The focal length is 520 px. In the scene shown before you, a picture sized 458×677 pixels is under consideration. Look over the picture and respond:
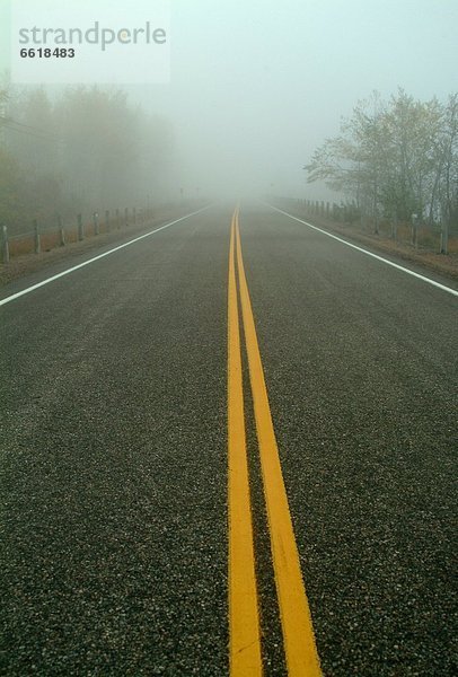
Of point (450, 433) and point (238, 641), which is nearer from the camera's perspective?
point (238, 641)

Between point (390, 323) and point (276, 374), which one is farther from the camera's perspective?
point (390, 323)

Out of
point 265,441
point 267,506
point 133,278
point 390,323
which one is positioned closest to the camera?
point 267,506

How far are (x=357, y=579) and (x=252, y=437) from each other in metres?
1.51

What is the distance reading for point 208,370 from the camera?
5.28 m

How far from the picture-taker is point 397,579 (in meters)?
2.42

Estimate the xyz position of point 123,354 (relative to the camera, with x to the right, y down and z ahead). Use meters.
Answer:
(-1.19, 0.18, 5.85)

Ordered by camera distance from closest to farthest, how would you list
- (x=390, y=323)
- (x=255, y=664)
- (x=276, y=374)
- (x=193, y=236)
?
(x=255, y=664), (x=276, y=374), (x=390, y=323), (x=193, y=236)

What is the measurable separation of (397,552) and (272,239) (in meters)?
17.0

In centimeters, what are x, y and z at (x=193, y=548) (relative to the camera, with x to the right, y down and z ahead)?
(-18, 107, 263)

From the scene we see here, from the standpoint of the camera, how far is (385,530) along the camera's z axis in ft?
9.09

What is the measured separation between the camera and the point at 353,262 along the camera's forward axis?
1286 cm

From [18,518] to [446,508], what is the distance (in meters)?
2.43

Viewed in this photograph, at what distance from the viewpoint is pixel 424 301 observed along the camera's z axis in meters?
8.43

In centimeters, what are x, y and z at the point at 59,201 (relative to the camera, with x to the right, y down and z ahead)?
(-1389, -1121, 4247)

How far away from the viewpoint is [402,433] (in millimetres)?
3861

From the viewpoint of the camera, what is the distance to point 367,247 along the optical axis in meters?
16.5

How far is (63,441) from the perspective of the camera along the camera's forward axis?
3.85 m

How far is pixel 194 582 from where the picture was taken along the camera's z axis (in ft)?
7.93

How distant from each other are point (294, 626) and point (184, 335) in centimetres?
467

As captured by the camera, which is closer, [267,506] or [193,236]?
[267,506]

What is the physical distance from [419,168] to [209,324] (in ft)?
90.9

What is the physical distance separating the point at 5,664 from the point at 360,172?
1493 inches
